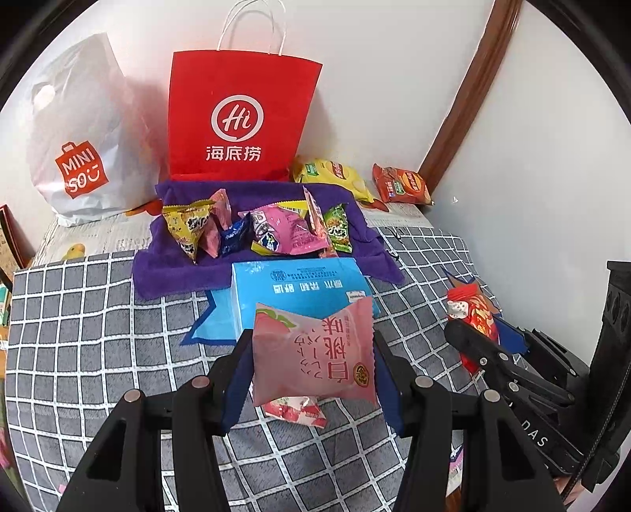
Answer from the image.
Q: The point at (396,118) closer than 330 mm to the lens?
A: Nope
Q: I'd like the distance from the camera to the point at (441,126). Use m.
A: About 0.54 m
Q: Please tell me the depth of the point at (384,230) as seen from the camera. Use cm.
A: About 46 cm
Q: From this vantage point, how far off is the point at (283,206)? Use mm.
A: About 344 mm
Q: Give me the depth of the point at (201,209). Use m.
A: About 0.27 m
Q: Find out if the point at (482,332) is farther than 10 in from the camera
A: Nope
